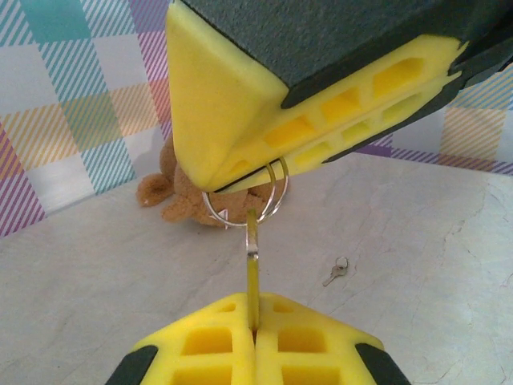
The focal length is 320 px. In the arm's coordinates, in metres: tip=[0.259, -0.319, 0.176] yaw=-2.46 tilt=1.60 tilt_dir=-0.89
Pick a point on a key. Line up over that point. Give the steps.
Key: pixel (252, 269)
Going straight down, the gripper lands at: (254, 312)
Gap right in the picture ≈ 0.002 m
Gap up in the picture ≈ -0.008 m (as if seen from straight overhead; perspective puts the point's pixel above the landing spot)
Picture right, in the arm's axes = (cos(yaw), sin(yaw)) = (cos(-2.46), sin(-2.46)) = (-0.777, -0.630)
Picture up, in the arm's axes = (-sin(yaw), cos(yaw)) = (0.630, -0.777)
Move = gap right × picture right + gap up × picture up = 0.002 × (-0.777, -0.630) + (-0.008) × (0.630, -0.777) = (-0.007, 0.005) m
Goal = tip + move = (0.259, -0.319) + (-0.007, 0.005) = (0.252, -0.314) m
Length of the move = √((-0.007)² + 0.005²) = 0.009 m
Lined up before the move (within 0.02 m)? 0.009 < 0.02, so yes
